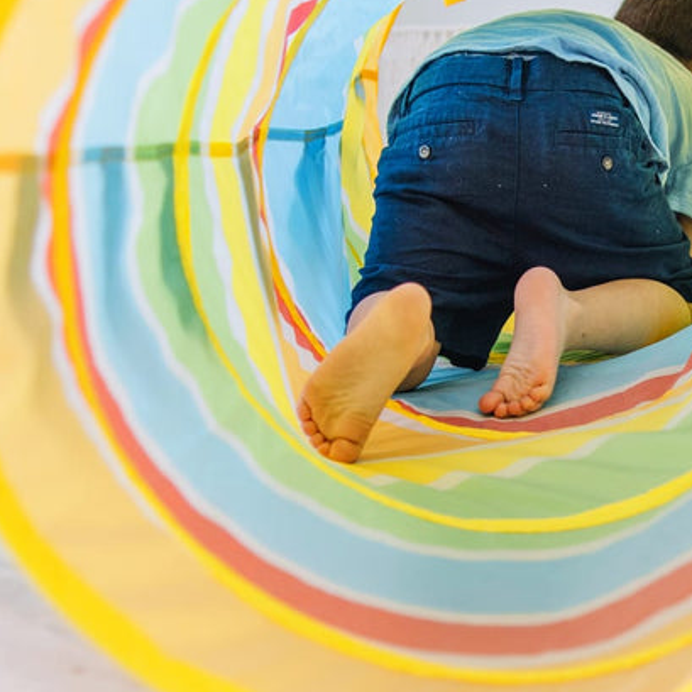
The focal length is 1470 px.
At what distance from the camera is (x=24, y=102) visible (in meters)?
0.83

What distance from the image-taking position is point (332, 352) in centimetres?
131

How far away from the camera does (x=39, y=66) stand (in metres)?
0.83

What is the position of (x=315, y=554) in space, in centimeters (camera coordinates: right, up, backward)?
(-2, -15, -104)

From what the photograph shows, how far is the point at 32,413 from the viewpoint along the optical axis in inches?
33.4

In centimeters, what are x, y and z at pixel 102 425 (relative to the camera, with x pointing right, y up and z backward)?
(-15, -5, -93)

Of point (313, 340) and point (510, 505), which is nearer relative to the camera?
point (510, 505)

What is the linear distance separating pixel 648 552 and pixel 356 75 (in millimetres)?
979

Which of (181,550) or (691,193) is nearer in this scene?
(181,550)

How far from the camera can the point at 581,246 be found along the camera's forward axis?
1.59m

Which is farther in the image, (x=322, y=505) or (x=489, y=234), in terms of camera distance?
(x=489, y=234)

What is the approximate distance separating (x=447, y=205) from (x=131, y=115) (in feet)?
1.88

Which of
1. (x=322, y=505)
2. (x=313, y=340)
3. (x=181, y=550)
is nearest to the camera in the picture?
(x=181, y=550)

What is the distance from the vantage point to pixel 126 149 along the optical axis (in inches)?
42.2

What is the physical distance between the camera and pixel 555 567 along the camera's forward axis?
1080 millimetres

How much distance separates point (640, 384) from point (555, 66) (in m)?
0.35

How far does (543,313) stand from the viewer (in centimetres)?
144

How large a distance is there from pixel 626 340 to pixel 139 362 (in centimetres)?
75

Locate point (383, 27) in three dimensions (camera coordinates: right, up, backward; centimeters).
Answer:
(5, 40, -188)

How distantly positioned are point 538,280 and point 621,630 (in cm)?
54

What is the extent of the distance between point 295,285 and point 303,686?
0.77 m

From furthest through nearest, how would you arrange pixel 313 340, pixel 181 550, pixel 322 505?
pixel 313 340
pixel 322 505
pixel 181 550

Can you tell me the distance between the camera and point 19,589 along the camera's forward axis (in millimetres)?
1138
